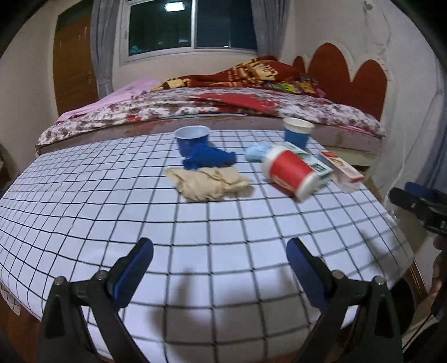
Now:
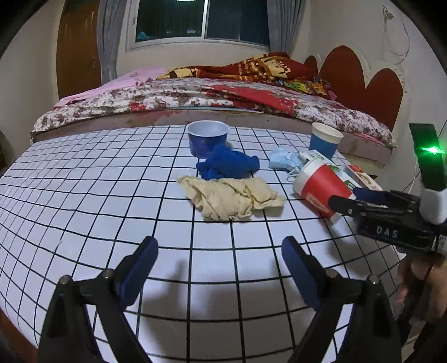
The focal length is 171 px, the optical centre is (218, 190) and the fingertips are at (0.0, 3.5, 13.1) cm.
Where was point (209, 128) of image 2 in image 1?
[194, 132]
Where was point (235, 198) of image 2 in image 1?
[209, 181]
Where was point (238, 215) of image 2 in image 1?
[211, 195]
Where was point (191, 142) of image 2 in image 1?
[179, 145]
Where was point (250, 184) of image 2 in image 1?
[221, 170]
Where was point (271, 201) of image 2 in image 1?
[239, 183]
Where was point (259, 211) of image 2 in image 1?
[231, 193]
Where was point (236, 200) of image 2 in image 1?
[210, 182]
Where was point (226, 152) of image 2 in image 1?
[205, 148]
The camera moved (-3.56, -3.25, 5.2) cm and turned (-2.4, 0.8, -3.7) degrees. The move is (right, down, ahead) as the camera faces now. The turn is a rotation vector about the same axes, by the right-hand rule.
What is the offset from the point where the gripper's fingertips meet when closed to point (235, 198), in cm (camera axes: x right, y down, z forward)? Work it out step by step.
Same point in image 1: (209, 181)
Lens distortion: small
Corrected for the turn = (209, 181) rotated by (2.4, -0.8, 3.7) degrees = (207, 173)
Parallax in x = 207 - 235 = -28 px
Pixels from centre = 207 - 218 = -11 px
Depth = (focal length × move right - pixels from centre × move ahead) / parallax = (171 × (-3.56) - (-11) × 5.2) / (-28) = (-608.76 - (-57.2)) / (-28) = -551.56 / (-28) = 19.7 cm
Right of the camera = (x - centre x) × depth / focal length = (235 - 218) × 19.7 / 171 = 2.0 cm
Down from the camera = (y - centre y) × depth / focal length = (198 - 190) × 19.7 / 171 = 0.9 cm
From the fingertips = (right, down, depth) - fingertips = (2.0, 0.9, 19.7) - (0.0, 3.5, 13.1) = (2.0, -2.6, 6.6) cm
Between the fingers? no
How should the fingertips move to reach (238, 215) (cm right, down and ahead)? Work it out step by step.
Same point in image 1: (211, 195)
Lens distortion: small
Corrected for the turn = (211, 195) rotated by (2.4, -0.8, 3.7) degrees = (209, 187)
Parallax in x = 209 - 238 = -29 px
Pixels from centre = 209 - 218 = -9 px
Depth = (focal length × move right - pixels from centre × move ahead) / parallax = (171 × (-3.56) - (-9) × 5.2) / (-29) = (-608.76 - (-46.8)) / (-29) = -561.96 / (-29) = 19.4 cm
Right of the camera ≈ 2.3 cm
Down from the camera ≈ 3.0 cm
From the fingertips = (right, down, depth) - fingertips = (2.3, 3.0, 19.4) - (0.0, 3.5, 13.1) = (2.3, -0.5, 6.3) cm
Between the fingers? no
